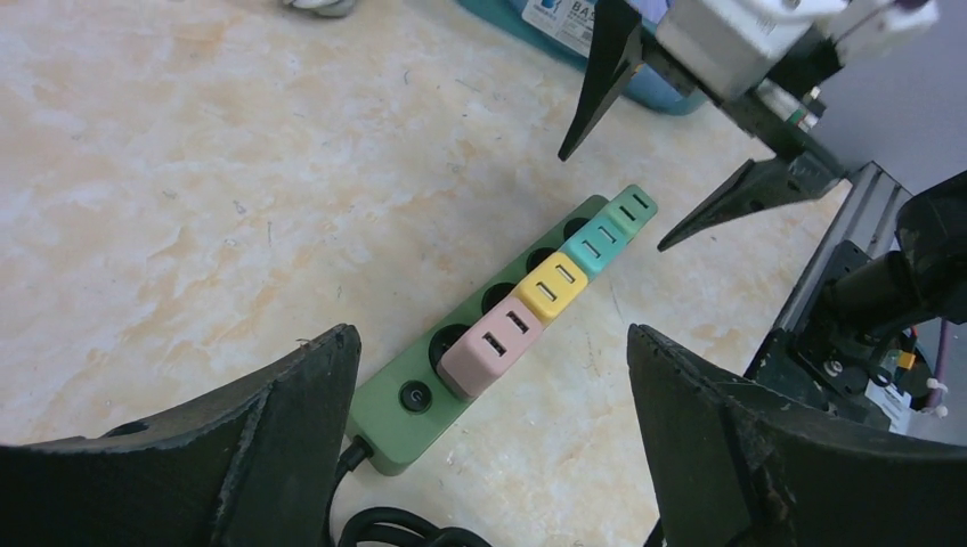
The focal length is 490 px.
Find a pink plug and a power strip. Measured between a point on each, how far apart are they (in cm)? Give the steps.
Pink plug: pixel (498, 339), depth ≈ 23.0 cm
Power strip: pixel (404, 409), depth ≈ 24.6 cm
Difference in the image plane ≈ 6.0 cm
Depth difference = 24.6 - 23.0 = 1.6 cm
Straight-line distance = sqrt(difference in the image plane^2 + depth difference^2) = sqrt(6.0^2 + 1.6^2) = 6.2 cm
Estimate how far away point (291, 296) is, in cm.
28.4
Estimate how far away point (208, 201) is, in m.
0.295
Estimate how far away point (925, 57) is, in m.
0.565
